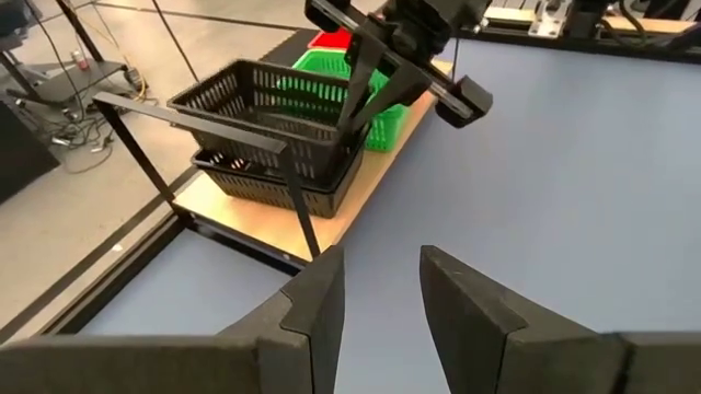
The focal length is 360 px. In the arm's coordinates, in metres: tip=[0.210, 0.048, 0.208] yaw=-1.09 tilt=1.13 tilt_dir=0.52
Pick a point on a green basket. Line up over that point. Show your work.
Green basket: pixel (322, 60)
Where the gripper would land: below the picture
Error right in the picture ≈ -0.065 m
Error up in the picture ≈ 0.416 m
Picture right, in the arm's axes = (cos(yaw), sin(yaw)) = (cos(-1.09), sin(-1.09)) = (0.462, -0.887)
Picture up, in the arm's axes = (-sin(yaw), cos(yaw)) = (0.887, 0.462)
Move = error right * picture right + error up * picture up = -0.065 * (0.462, -0.887) + 0.416 * (0.887, 0.462) = (0.339, 0.250) m
Goal = tip + move = (0.210, 0.048) + (0.339, 0.250) = (0.549, 0.298) m
Distance to move = sqrt(0.339^2 + 0.250^2) = 0.421 m
Lined up before moving (within 0.02 m)? 0.421 >= 0.02, so no
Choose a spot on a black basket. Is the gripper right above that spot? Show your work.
Black basket: pixel (274, 100)
Where the gripper would land: below the picture
Error right in the picture ≈ -0.119 m
Error up in the picture ≈ 0.326 m
Picture right, in the arm's axes = (cos(yaw), sin(yaw)) = (cos(-1.09), sin(-1.09)) = (0.462, -0.887)
Picture up, in the arm's axes = (-sin(yaw), cos(yaw)) = (0.887, 0.462)
Move = error right * picture right + error up * picture up = -0.119 * (0.462, -0.887) + 0.326 * (0.887, 0.462) = (0.234, 0.256) m
Goal = tip + move = (0.210, 0.048) + (0.234, 0.256) = (0.444, 0.304) m
Distance to move = sqrt(0.234^2 + 0.256^2) = 0.347 m
Lined up (within 0.02 m)? 0.347 >= 0.02, so no
